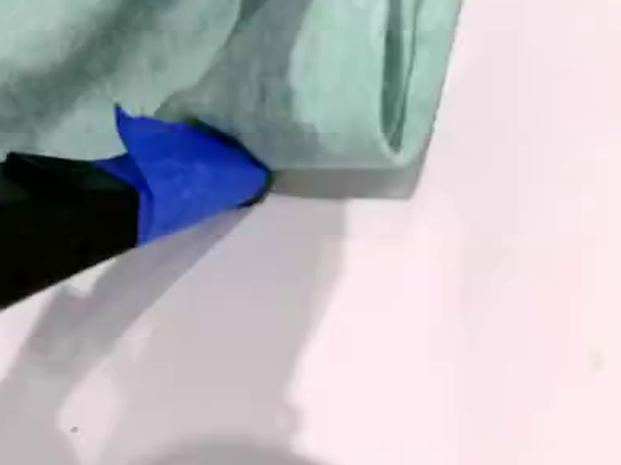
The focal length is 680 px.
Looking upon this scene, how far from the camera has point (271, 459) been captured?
0.124 metres

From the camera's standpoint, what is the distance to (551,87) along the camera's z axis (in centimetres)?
11.0

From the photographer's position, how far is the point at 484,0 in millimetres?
118

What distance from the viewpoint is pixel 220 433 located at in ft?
0.426

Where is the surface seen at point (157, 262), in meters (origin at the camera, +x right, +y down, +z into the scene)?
(-0.031, 0.007, 0.144)

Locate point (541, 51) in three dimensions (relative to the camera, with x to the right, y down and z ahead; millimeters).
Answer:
(39, -33, 112)

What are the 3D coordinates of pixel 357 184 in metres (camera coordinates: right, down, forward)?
(0.009, -0.010, 0.124)

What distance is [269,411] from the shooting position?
12.6cm

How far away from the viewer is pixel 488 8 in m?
0.118

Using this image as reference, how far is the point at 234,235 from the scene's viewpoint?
0.446 ft

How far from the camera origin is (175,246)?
143 millimetres

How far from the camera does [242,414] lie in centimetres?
12.8
